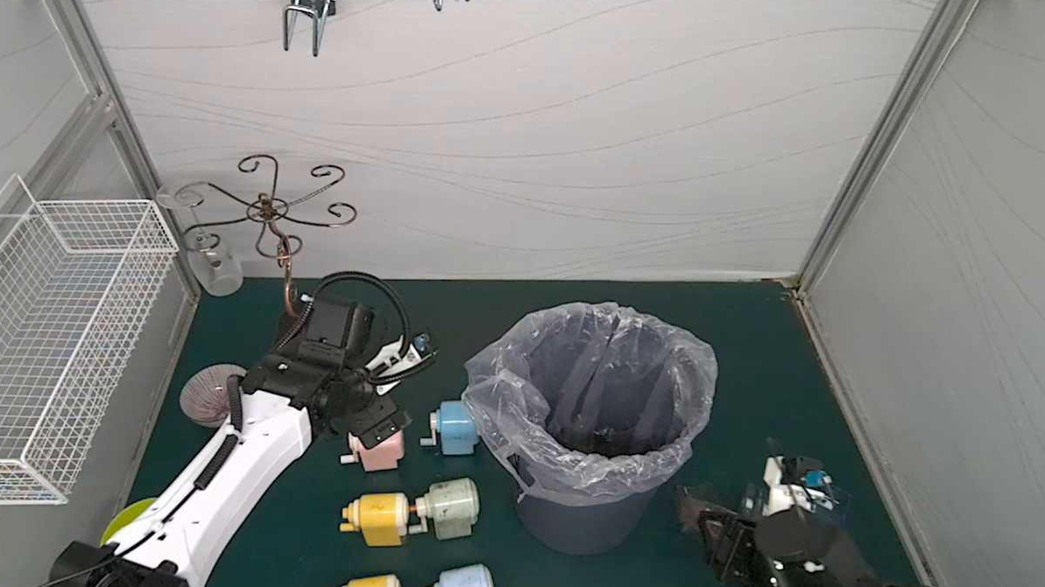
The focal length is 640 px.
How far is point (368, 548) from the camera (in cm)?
89.9
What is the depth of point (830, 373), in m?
1.15
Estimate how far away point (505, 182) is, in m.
1.12
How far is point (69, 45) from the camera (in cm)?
87.8
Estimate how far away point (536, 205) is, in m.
1.14
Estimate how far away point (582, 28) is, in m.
0.90
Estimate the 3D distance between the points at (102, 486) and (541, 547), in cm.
65.9
